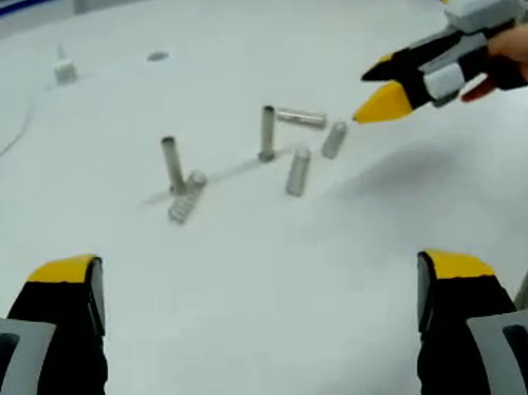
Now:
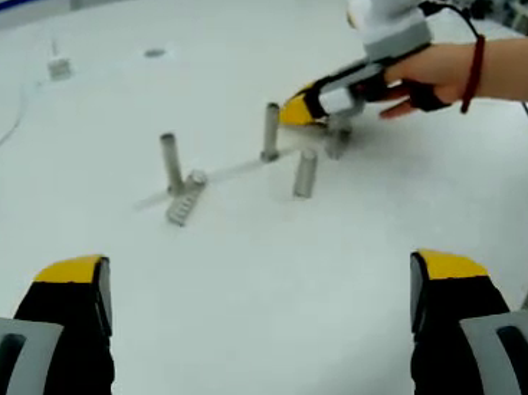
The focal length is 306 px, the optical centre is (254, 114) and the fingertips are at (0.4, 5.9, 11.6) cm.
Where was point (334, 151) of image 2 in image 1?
[328, 151]
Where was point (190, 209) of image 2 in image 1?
[191, 207]
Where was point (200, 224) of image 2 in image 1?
[201, 222]
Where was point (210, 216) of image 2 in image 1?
[211, 214]
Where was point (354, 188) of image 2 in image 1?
[349, 187]
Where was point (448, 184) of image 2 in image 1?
[445, 182]
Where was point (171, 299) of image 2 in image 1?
[171, 292]
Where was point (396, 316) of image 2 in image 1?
[398, 315]
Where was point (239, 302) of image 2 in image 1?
[235, 295]
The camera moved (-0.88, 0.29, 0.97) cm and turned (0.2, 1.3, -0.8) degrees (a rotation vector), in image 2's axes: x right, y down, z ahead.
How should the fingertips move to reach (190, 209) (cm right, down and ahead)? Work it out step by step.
In image 1: (191, 207)
Lens distortion: small
With the camera's turn undone = (191, 207) rotated by (-0.2, -1.3, 0.8) degrees = (182, 208)
Parallax in x = 182 − 190 = -8 px, too small to triangulate
Depth by eye ≈ 23.6 cm
Right of the camera ≈ -5.2 cm
Down from the camera ≈ 7.7 cm
From the fingertips = (right, down, depth) − fingertips = (-5.2, 7.7, 23.6) − (0.4, 5.9, 11.6) = (-5.6, 1.8, 12.0) cm
Between the fingers? no
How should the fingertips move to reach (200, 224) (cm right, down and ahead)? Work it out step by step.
In image 1: (201, 222)
Lens distortion: small
With the camera's turn undone = (201, 222) rotated by (-0.2, -1.3, 0.8) degrees = (192, 223)
Parallax in x = 192 − 200 = -8 px, too small to triangulate
Depth by eye ≈ 22.5 cm
Right of the camera ≈ -4.2 cm
Down from the camera ≈ 8.6 cm
From the fingertips = (right, down, depth) − fingertips = (-4.2, 8.6, 22.5) − (0.4, 5.9, 11.6) = (-4.6, 2.7, 10.9) cm
Between the fingers? no
